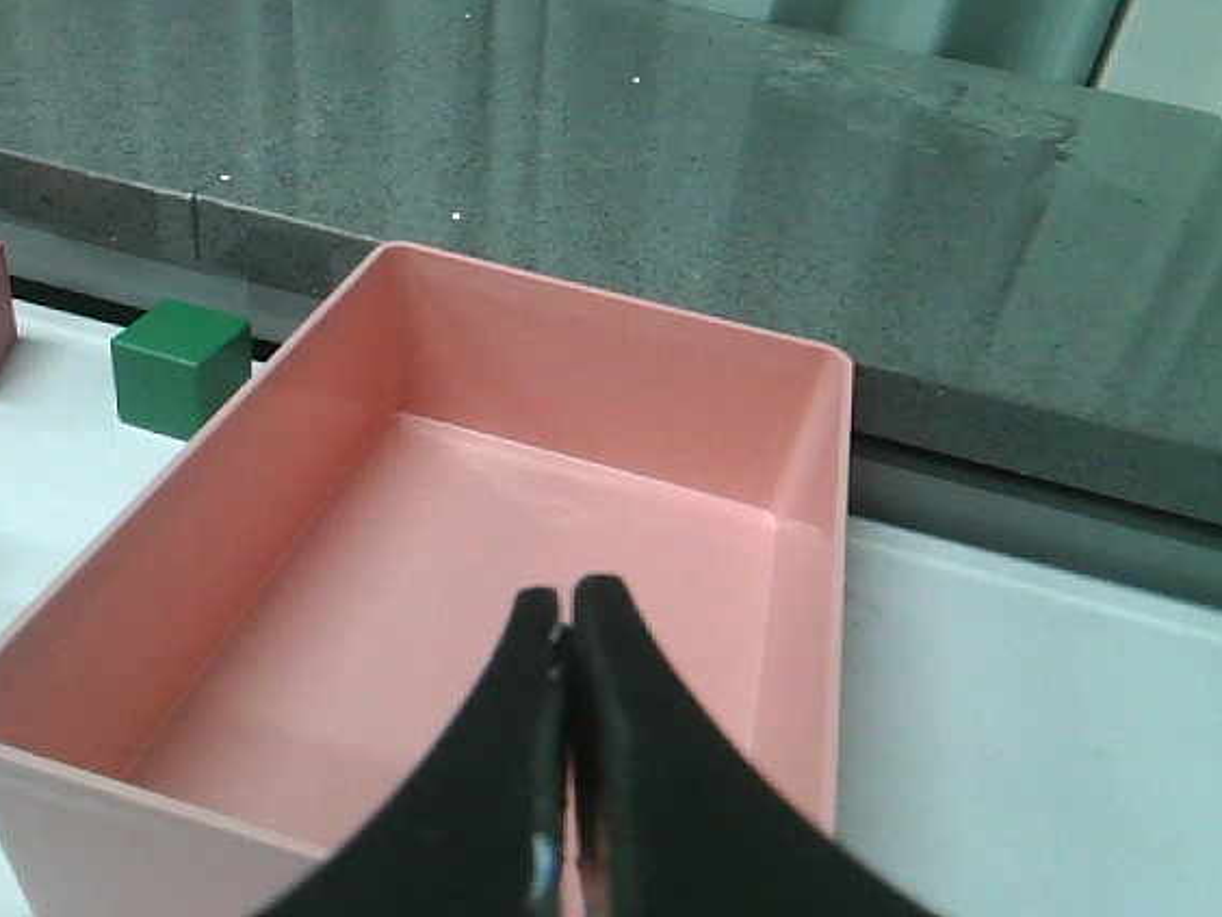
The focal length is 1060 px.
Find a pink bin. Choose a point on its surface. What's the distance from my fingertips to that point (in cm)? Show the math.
Where the fingertips would meet: at (590, 664), depth ≈ 11.7 cm
Pink bin: at (475, 430), depth ≈ 57.8 cm
Ahead = object depth − fingertip depth = 57.8 − 11.7 = 46.1 cm
Right of the fingertips ≈ -5.0 cm
Down from the fingertips ≈ 0.0 cm
Total distance = √(ahead² + right² + down²) = √(46.1² + (-5.0)² + 0.0²) = 46.4 cm
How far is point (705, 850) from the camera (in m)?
0.067
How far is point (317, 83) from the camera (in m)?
0.733
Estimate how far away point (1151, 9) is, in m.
1.002
